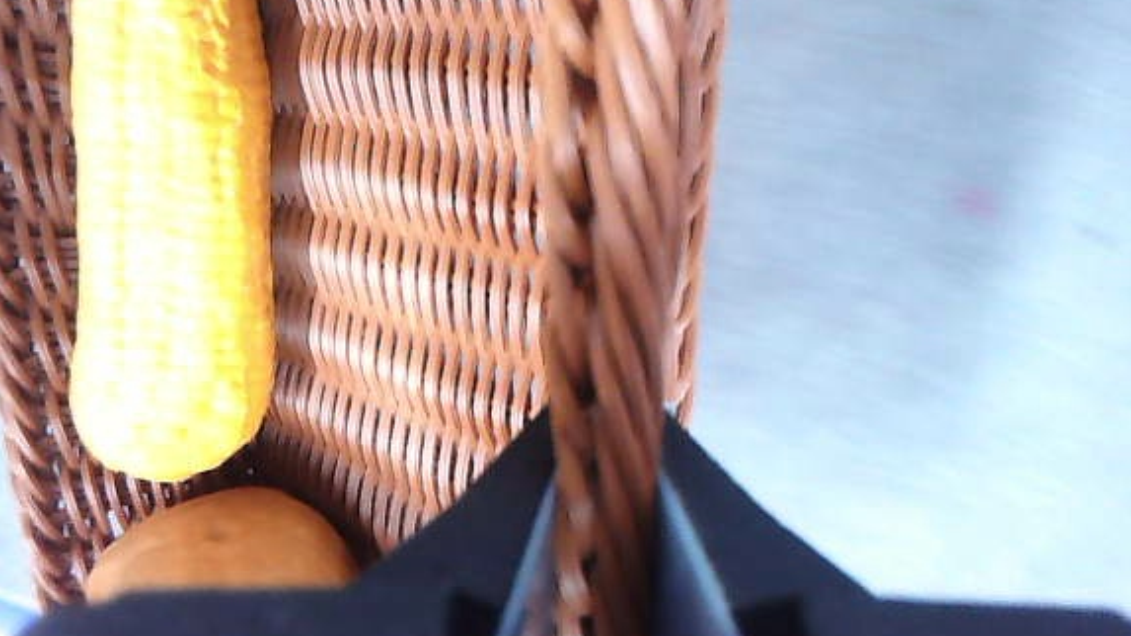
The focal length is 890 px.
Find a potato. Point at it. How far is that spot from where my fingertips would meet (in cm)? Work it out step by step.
Where the fingertips would meet: pixel (612, 423), depth ~ 13.4 cm
Potato: pixel (226, 540), depth ~ 21.0 cm
Forward = object depth - fingertip depth = 21.0 - 13.4 = 7.6 cm
Right of the fingertips ~ -9.1 cm
Down from the fingertips ~ 4.2 cm
Total distance = sqrt(forward**2 + right**2 + down**2) = sqrt(7.6**2 + (-9.1)**2 + 4.2**2) = 12.6 cm
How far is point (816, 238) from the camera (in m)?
0.30
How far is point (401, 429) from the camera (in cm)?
20.6
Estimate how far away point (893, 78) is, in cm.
28.5
